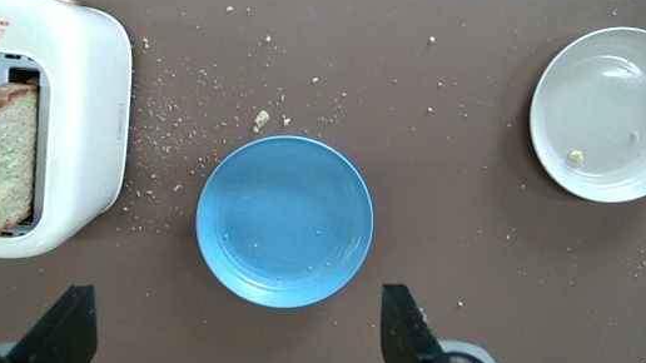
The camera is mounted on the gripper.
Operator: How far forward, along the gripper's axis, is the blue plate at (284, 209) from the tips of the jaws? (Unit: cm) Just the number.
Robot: 38.9
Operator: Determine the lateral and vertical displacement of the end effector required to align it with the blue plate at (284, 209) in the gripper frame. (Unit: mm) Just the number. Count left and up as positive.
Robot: -25, -85
